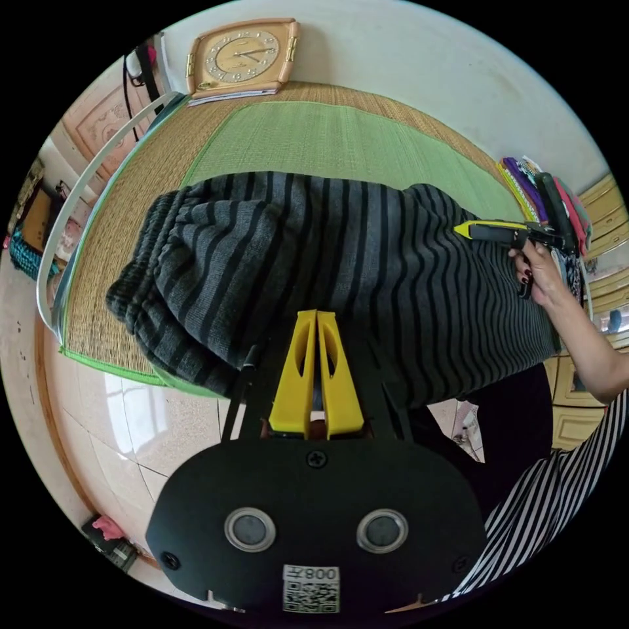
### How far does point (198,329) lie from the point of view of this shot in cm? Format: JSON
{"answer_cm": 14.2}

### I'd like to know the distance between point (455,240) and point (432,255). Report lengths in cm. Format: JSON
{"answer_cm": 7.4}

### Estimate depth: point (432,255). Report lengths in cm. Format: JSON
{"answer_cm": 20.8}

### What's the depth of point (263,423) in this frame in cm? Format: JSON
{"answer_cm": 6.2}

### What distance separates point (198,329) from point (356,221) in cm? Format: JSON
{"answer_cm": 20.7}

